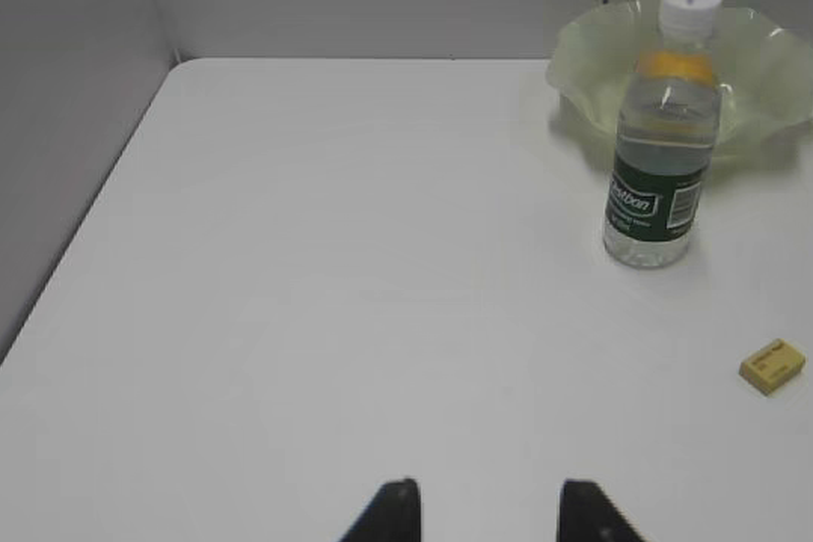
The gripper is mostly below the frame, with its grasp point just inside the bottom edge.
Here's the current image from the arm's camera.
How far forward is the bottle @ <673, 98>, measured from the fingertips along where the gripper points? (Unit: cm) Use a full sentence.
In the gripper's forward direction, the gap from the tips to the bottle @ <673, 98> measures 34.5 centimetres.
how far up or down should you move the gripper, in its own frame, to line up on the bottle @ <673, 98>? (Unit: cm) Use a full sentence.
Aligning the fingers with the bottle @ <673, 98>, as seen in the wrist camera, takes a vertical move of 4.7 centimetres up.
On which side, left or right, of the fingers is the bottle @ <673, 98>? Use a full sentence.
From the hand's current position, the bottle @ <673, 98> is to the right.
Is the gripper to the left of the eraser @ <777, 363> in the image?
yes
how far in front of the tool tip is the eraser @ <777, 363>, along the approach
(Unit: cm) Use a full sentence.
The remaining forward travel before the fingers are even with the eraser @ <777, 363> is 29.8 centimetres.
